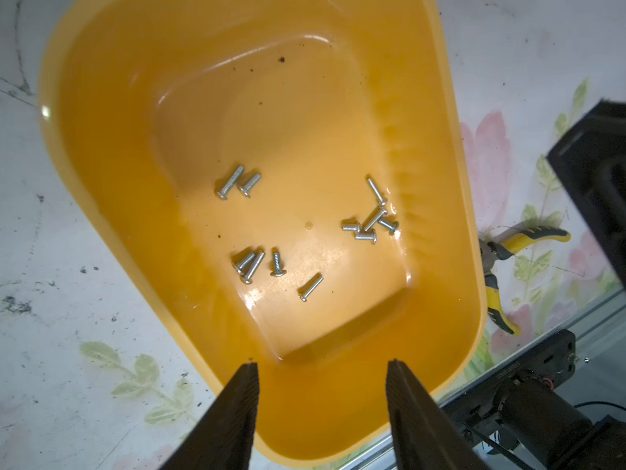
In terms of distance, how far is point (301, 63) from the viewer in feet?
0.532

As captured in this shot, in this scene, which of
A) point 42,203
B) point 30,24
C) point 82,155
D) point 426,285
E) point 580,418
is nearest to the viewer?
point 82,155

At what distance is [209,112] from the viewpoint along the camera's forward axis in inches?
6.15

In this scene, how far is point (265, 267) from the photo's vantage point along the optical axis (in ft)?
0.627

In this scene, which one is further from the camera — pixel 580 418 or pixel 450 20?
pixel 580 418

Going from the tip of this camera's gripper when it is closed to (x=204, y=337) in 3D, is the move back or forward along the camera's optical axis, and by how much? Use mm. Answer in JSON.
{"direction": "forward", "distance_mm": 41}

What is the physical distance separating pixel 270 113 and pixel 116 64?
0.079 m

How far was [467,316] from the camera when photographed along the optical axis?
18.1cm

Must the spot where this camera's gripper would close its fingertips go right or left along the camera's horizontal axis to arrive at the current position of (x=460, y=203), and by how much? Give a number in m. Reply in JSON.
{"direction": "right", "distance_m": 0.080}

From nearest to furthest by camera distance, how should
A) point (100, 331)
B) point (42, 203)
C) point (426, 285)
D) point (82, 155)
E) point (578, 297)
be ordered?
point (82, 155) < point (42, 203) < point (100, 331) < point (426, 285) < point (578, 297)

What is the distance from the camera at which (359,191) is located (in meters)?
0.194

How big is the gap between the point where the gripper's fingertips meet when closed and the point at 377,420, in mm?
113

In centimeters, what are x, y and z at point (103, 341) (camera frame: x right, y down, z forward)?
(-13.7, 6.5, 18.0)

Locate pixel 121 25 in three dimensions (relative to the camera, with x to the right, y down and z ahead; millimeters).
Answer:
(-68, -70, 95)

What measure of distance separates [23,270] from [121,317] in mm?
55

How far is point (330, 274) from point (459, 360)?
0.106 metres

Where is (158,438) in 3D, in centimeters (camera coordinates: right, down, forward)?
(-11.8, 14.5, 20.9)

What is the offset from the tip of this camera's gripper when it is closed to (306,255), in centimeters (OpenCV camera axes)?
(-0.8, -3.4, 10.1)

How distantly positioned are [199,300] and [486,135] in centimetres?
24.5

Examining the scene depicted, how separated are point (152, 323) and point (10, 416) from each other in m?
0.099

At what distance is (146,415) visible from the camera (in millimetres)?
202

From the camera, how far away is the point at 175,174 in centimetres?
15.9

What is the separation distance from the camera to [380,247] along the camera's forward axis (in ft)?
0.693

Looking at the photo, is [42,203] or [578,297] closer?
[42,203]

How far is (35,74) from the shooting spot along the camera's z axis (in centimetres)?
13.6

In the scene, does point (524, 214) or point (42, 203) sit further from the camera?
point (524, 214)
